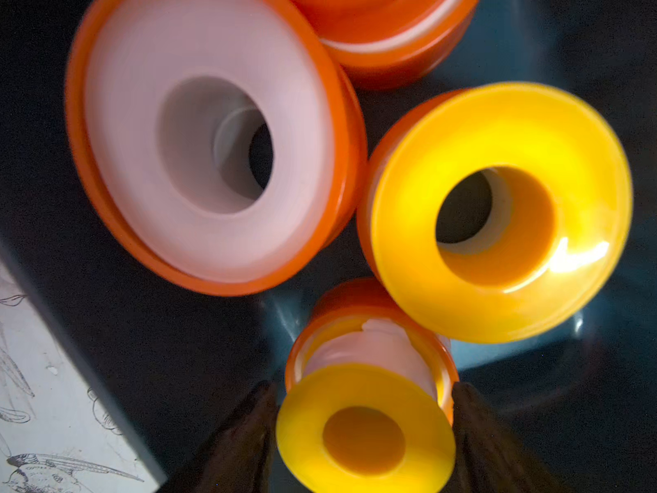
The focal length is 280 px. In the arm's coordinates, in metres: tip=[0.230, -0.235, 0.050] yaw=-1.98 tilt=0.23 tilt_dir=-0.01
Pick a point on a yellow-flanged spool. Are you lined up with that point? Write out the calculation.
Yellow-flanged spool: pixel (365, 431)
Where the gripper would land: (366, 398)
Error right in the picture ~ 0.000 m
Error up in the picture ~ -0.009 m
Picture right, in the arm's axes = (cos(yaw), sin(yaw)) = (cos(-1.98), sin(-1.98)) = (-0.398, -0.917)
Picture up, in the arm's axes = (-sin(yaw), cos(yaw)) = (0.917, -0.398)
Move = error right * picture right + error up * picture up = 0.000 * (-0.398, -0.917) + (-0.009) * (0.917, -0.398) = (-0.008, 0.004) m
Target = tip + move = (0.230, -0.235) + (-0.008, 0.004) = (0.222, -0.231) m
Length of the move = sqrt((-0.008)**2 + 0.004**2) = 0.009 m
Lined up (within 0.02 m)? 0.009 < 0.02, so yes
